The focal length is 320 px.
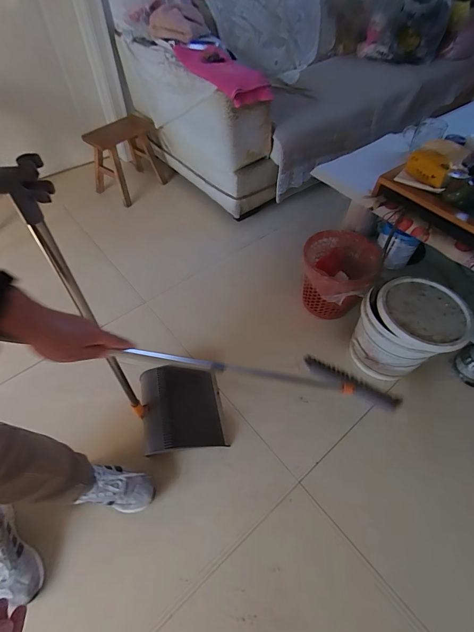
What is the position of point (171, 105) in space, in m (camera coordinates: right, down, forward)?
(-0.271, -0.876, 1.331)

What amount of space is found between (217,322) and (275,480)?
0.570 m

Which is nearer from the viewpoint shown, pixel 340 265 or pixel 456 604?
pixel 456 604

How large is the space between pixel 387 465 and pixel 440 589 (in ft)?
0.885

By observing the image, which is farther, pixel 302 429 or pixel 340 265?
pixel 340 265

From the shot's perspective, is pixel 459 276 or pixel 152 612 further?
pixel 459 276

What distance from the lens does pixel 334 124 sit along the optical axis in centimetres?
128.8

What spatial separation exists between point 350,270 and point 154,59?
3.632ft

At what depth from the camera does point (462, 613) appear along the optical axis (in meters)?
0.706

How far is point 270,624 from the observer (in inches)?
27.01

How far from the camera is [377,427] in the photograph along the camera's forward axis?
0.951m

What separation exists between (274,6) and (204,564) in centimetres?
189.8

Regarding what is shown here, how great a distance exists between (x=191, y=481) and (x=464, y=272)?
3.377 ft

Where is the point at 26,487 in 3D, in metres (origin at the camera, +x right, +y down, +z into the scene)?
(-0.374, 0.305, 0.568)

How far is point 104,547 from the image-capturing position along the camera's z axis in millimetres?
779

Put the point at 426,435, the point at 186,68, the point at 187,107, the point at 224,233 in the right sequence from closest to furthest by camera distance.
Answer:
the point at 426,435
the point at 186,68
the point at 187,107
the point at 224,233

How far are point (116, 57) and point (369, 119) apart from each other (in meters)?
1.252

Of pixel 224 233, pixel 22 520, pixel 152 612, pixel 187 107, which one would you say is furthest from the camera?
pixel 224 233

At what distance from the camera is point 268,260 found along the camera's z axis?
1436mm

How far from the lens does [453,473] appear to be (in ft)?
2.820

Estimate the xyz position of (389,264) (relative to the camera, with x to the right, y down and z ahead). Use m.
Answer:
(0.496, -0.167, 1.040)

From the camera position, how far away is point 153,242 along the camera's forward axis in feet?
5.095

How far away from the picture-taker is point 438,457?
891 millimetres
